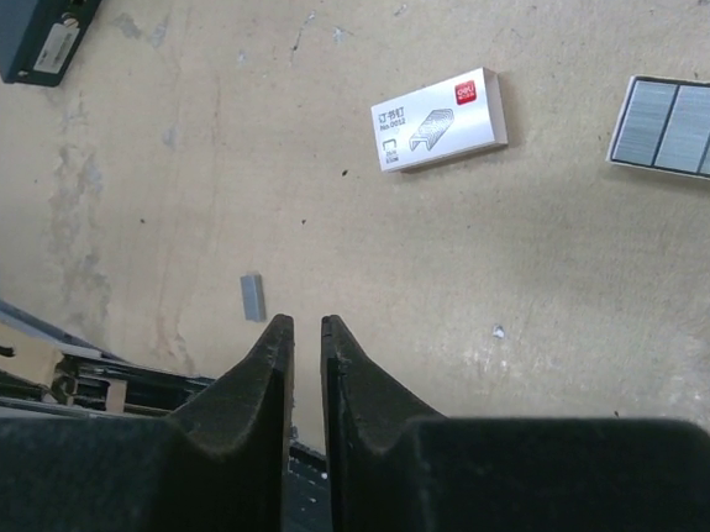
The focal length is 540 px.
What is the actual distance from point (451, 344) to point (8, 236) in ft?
1.673

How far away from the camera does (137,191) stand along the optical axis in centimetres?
38.9

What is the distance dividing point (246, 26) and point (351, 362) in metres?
0.262

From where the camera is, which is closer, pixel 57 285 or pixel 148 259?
pixel 148 259

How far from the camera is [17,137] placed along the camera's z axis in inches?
19.68

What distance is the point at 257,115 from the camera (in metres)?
0.309

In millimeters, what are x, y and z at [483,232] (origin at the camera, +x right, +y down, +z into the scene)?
(55, -15, 240)

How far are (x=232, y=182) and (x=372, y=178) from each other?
103 mm

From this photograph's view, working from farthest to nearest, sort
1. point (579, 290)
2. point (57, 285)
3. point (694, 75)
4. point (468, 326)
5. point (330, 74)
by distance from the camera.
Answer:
point (57, 285)
point (330, 74)
point (468, 326)
point (579, 290)
point (694, 75)

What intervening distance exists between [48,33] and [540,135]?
0.370 metres

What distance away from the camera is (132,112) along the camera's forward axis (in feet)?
1.252

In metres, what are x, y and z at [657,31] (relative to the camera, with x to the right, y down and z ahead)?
(0.105, -0.082, 0.194)

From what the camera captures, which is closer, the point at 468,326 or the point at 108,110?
the point at 468,326

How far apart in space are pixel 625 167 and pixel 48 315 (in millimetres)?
508

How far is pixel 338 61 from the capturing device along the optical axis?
0.273m

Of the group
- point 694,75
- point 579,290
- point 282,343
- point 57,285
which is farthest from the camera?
point 57,285

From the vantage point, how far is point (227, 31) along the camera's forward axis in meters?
0.316

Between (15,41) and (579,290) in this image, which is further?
(15,41)

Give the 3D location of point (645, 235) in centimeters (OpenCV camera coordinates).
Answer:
(10.5, -1.1, 20.4)

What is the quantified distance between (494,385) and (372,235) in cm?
9.2

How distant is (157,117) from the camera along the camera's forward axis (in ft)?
1.197

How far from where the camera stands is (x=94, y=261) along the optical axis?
43.9 cm

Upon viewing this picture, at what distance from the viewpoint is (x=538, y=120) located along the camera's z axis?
22.0 centimetres
